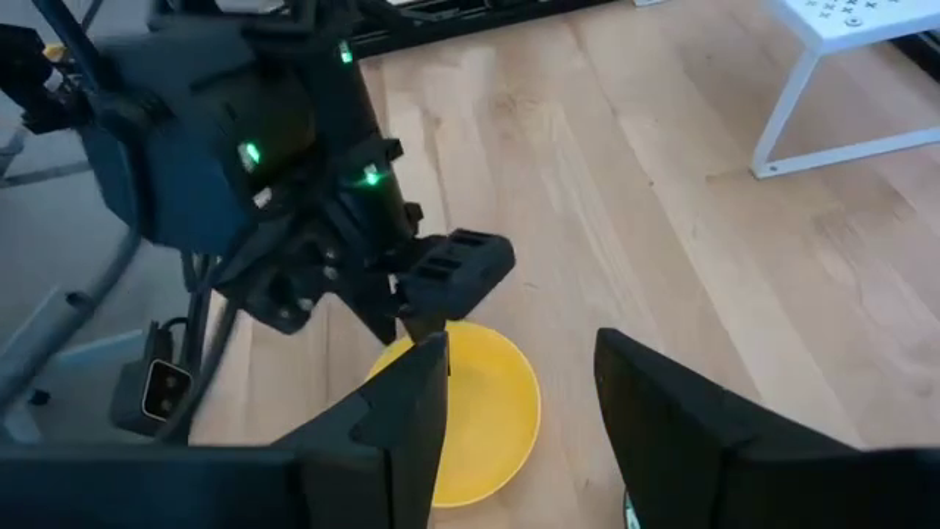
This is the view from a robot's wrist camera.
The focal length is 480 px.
Q: Would a gripper nudging the white perforated metal rack at (837, 24) straight to the image's closest side edge push it right or left?
A: right
Q: Placing a thin print of this photo face up on a lightbox and looking down, which side would the white perforated metal rack at (837, 24) appear on: left or right?
A: right
